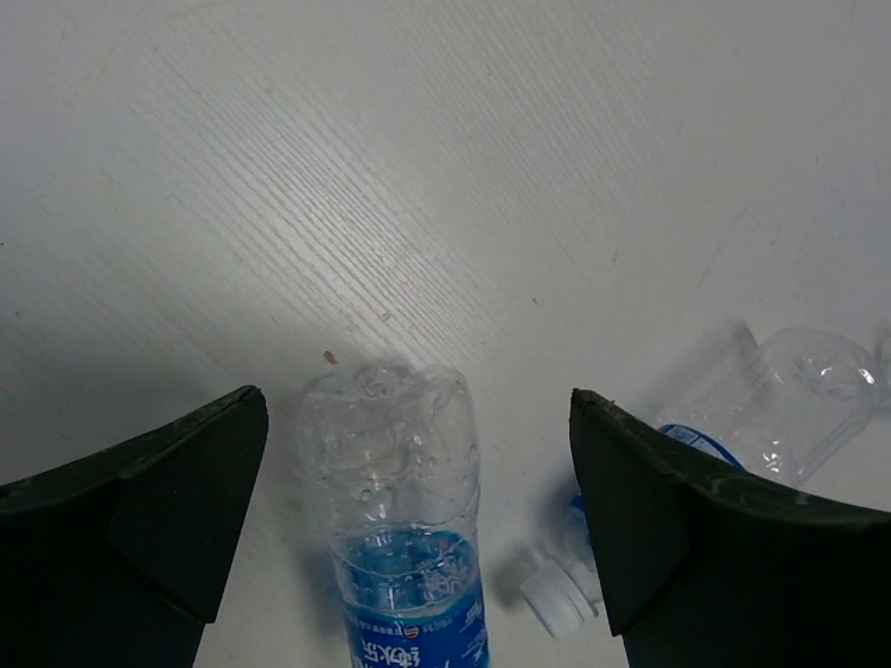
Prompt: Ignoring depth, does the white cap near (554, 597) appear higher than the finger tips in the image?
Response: No.

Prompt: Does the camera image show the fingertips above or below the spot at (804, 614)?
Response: In the camera image, the fingertips are above the spot at (804, 614).

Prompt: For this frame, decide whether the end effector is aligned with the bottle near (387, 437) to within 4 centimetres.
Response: No

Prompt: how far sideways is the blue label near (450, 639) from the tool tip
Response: Close to 1.1 centimetres right.

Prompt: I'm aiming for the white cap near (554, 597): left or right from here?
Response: Right, I think.

